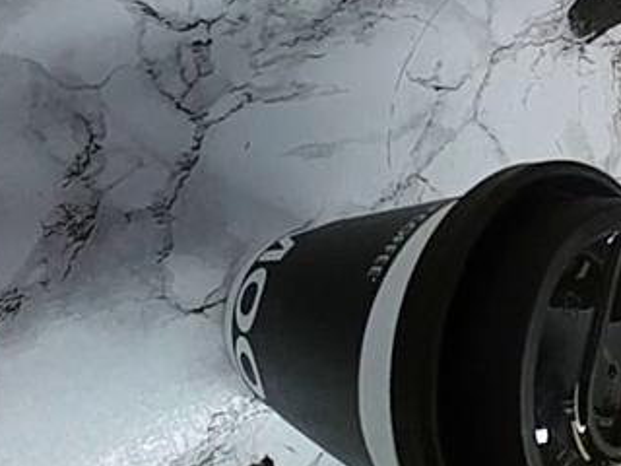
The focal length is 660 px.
Prompt: Which one is less deep in the scene, the spot at pixel [204, 197] or the spot at pixel [307, 348]? Answer in a sentence.
Response: Measured from the camera, the closer of the spot at pixel [204, 197] and the spot at pixel [307, 348] is the spot at pixel [307, 348].

Prompt: Is the spot at pixel [389, 119] at a shallower depth than the black paper cup @ [338, 348]? Return a boolean.
Response: False

Prompt: dist the black paper cup @ [338, 348] to the spot at pixel [307, 348]? Answer in a sentence.
Response: The estimated distance from the spot at pixel [307, 348] to the black paper cup @ [338, 348] is 16 millimeters.

Prompt: Depth of the spot at pixel [152, 313] from the viewer? Answer in a sentence.
Response: From the lens, the spot at pixel [152, 313] is about 201 millimeters away.

Prompt: Guess how far the spot at pixel [365, 395] is from the lens. Answer in a sentence.
Response: The camera depth at the spot at pixel [365, 395] is 119 millimeters.

Prompt: Tell me the distance from the viewpoint to the spot at pixel [216, 218]. Answer in a sentence.
Response: The spot at pixel [216, 218] appears at a camera distance of 212 millimeters.

Prompt: What's the distance between the spot at pixel [216, 218] and the spot at pixel [408, 461]? Answer in a sentence.
Response: Measured point to point, the spot at pixel [216, 218] and the spot at pixel [408, 461] are 122 millimeters apart.

